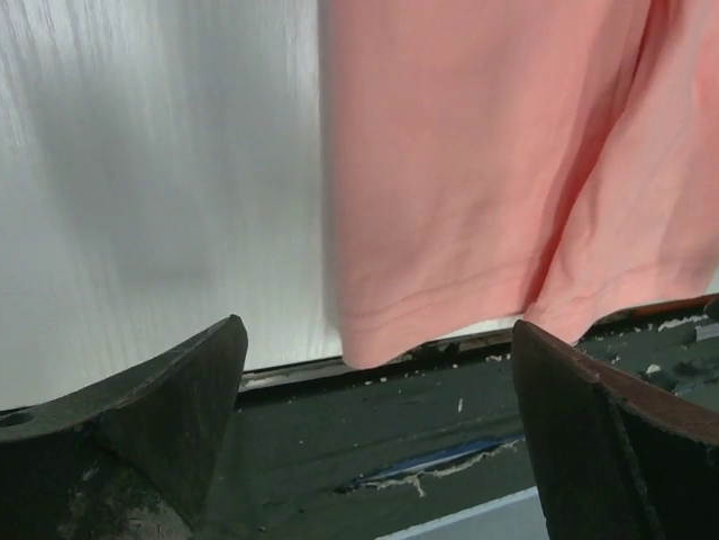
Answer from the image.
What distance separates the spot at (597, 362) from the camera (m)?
Its depth is about 0.107 m.
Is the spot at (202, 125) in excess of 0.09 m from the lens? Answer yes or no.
yes
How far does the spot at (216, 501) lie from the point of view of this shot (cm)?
It's roughly 21.4 cm from the lens.
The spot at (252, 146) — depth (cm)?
Around 15.1 cm.
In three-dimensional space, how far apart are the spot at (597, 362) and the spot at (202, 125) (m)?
About 0.124 m, straight-line.
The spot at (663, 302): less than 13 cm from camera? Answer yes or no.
no
